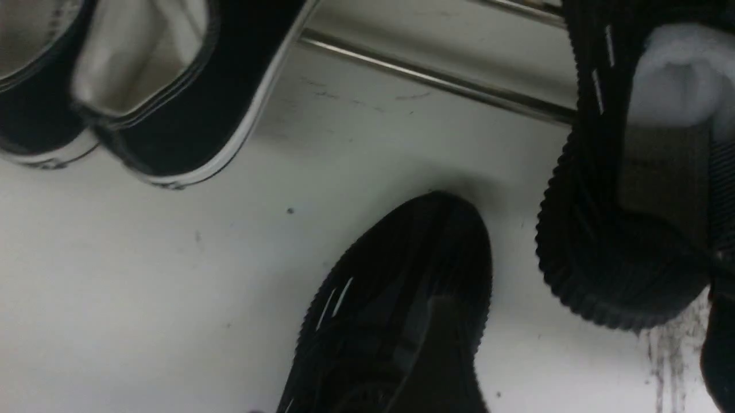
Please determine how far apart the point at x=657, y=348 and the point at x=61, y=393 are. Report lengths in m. About 0.380 m.
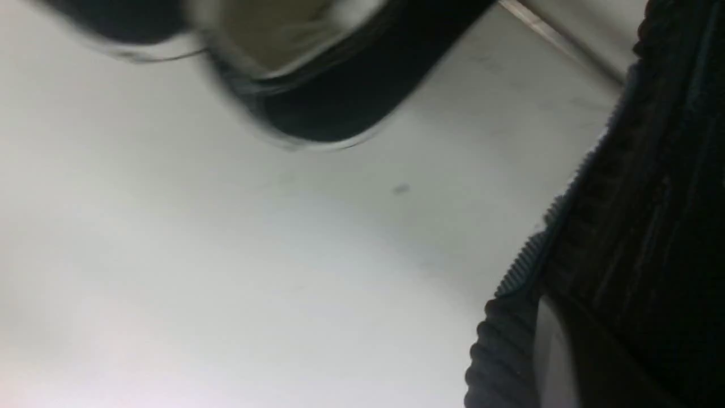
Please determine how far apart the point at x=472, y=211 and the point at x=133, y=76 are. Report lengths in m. About 0.196 m.
